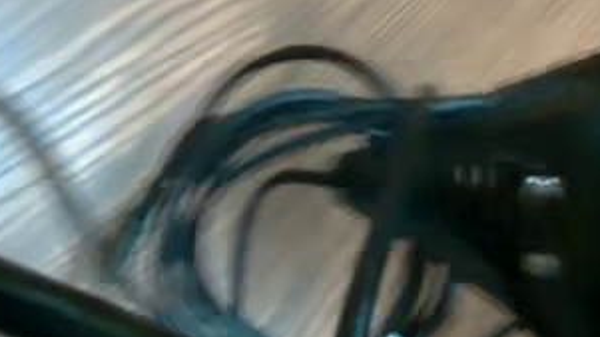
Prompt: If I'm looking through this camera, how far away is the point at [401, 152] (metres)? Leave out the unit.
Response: 0.168

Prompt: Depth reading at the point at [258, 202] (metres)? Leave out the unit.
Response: 0.343

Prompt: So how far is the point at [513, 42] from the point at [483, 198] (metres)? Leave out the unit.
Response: 0.307

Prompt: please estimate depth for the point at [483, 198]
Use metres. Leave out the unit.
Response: 0.166

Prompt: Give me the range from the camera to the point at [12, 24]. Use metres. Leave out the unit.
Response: 0.296

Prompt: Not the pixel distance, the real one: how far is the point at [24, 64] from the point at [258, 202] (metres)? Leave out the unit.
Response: 0.127

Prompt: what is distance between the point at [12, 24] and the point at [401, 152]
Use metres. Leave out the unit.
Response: 0.207

